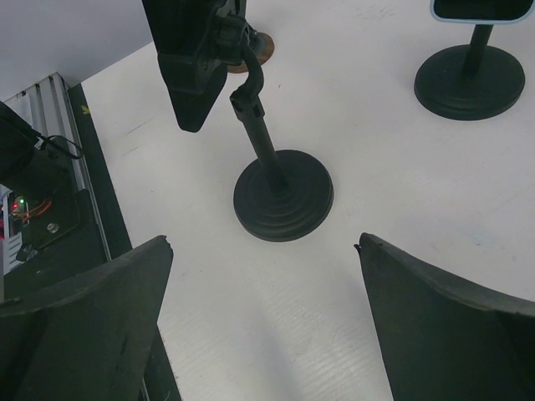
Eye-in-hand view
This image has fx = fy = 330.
<question>Measured only along the gripper's pointing direction, how far away from the fingertips is the stand at pixel (474, 81), in millimetres? Leave out the unit.</question>
<answer>256</answer>
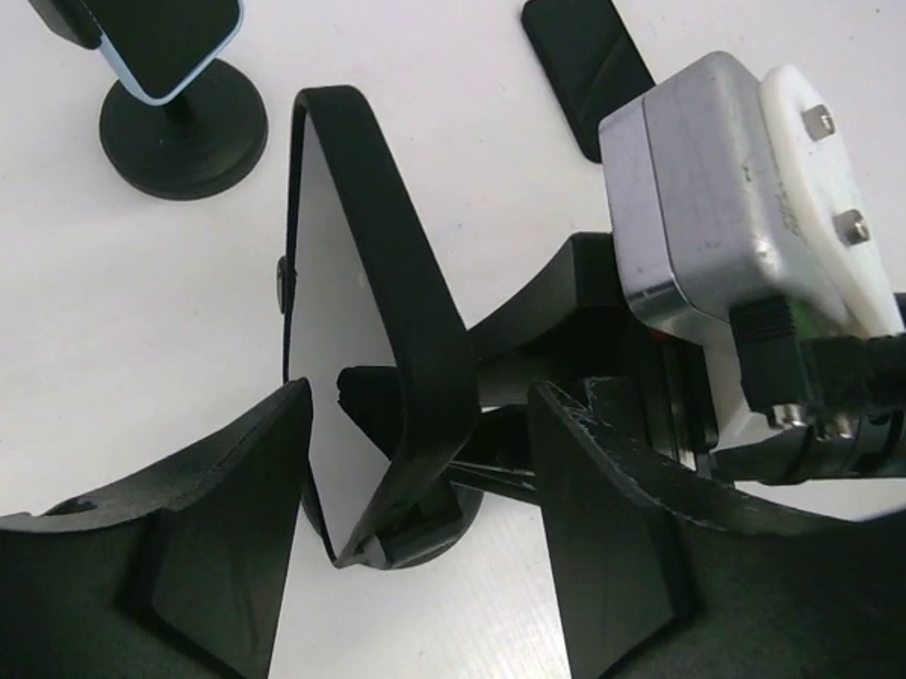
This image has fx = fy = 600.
<question>Measured only along the gripper's pointing direction, how far away from the fingertips is the black round-based stand at pixel (188, 148), in millimetres? Leave out the unit.</question>
<answer>260</answer>
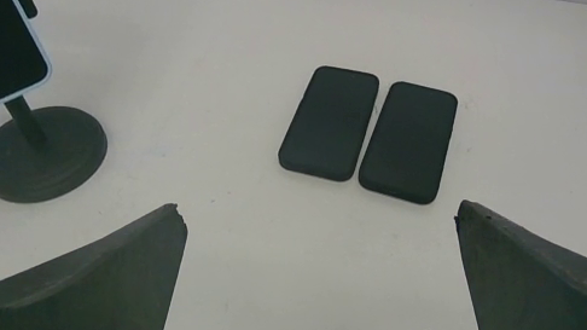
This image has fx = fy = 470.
<question>Measured only along the gripper's pointing direction, how far away from the fingertips is the black phone stand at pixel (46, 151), in millimetres? Leave out the unit.</question>
<answer>199</answer>
